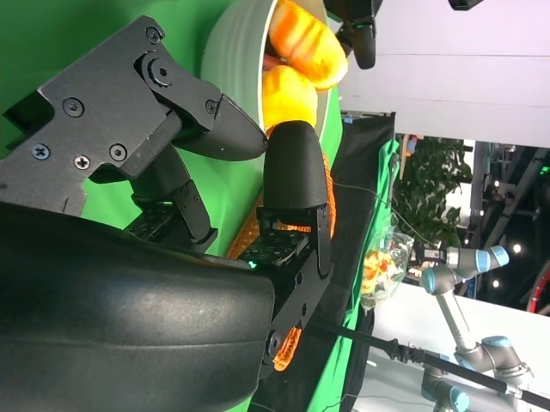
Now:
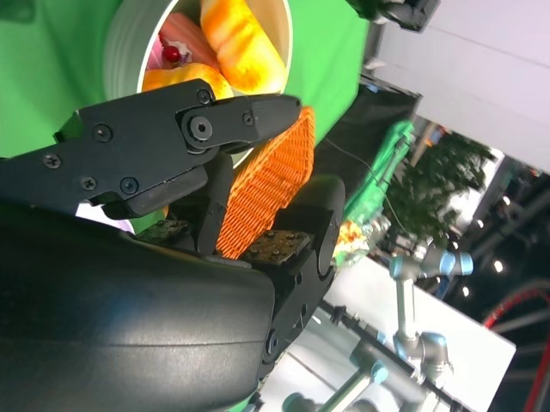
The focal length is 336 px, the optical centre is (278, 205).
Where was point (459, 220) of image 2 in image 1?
[461, 215]
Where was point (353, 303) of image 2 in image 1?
[403, 333]
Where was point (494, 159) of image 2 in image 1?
[470, 148]
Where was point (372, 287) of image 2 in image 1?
[411, 309]
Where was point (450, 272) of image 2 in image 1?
[489, 268]
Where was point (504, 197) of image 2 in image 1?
[494, 182]
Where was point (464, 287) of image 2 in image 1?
[493, 280]
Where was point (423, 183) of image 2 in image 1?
[415, 192]
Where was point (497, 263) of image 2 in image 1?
[514, 245]
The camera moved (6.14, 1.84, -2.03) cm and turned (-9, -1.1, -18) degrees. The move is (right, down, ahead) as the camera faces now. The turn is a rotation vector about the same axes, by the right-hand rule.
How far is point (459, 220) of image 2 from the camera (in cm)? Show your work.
In image 1: (461, 215)
Lens distortion: small
With the camera's turn undone = (461, 215) rotated by (9, 1.1, 18) degrees = (464, 220)
Parallax in x = 464 - 459 = 5 px, too small to triangulate
Depth ≈ 450.7 cm
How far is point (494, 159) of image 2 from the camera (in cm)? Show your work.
In image 1: (470, 148)
Lens distortion: small
With the camera's turn undone = (470, 148) rotated by (9, 1.1, 18) degrees = (501, 158)
Parallax in x = 501 - 494 = 7 px, too small to triangulate
Depth ≈ 432.1 cm
